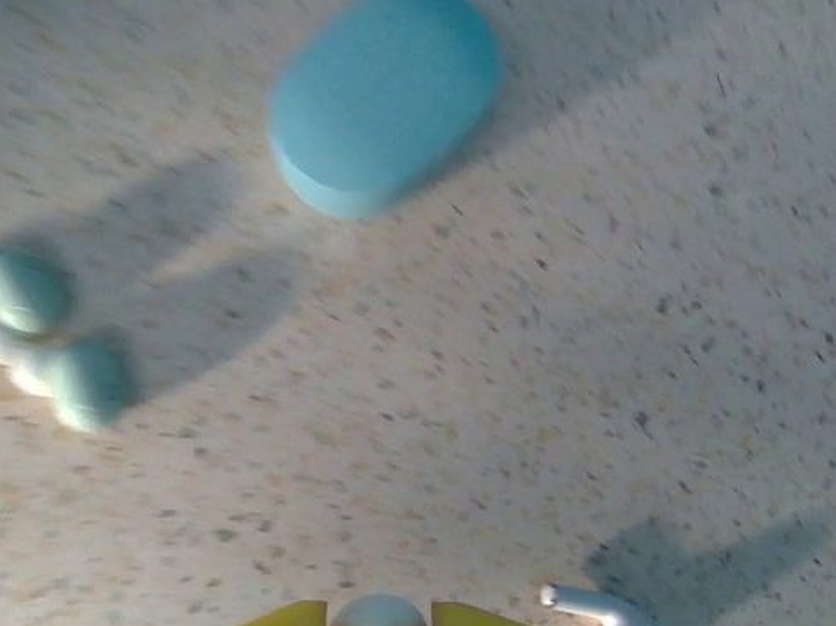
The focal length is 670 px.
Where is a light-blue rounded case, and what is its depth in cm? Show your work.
Pixel: (393, 83)
Opposite edges: (291, 188), (472, 7)
Size in pixels = √((472 - 291)² + (188 - 7)²) = 256 px
Actual size ≈ 6.0 cm
Depth = focal length × actual size / size in pixels = 670 × 6.0 / 256 = 15.7 cm
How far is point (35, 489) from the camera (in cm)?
16.2
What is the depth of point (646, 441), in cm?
17.5
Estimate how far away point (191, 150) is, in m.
0.173
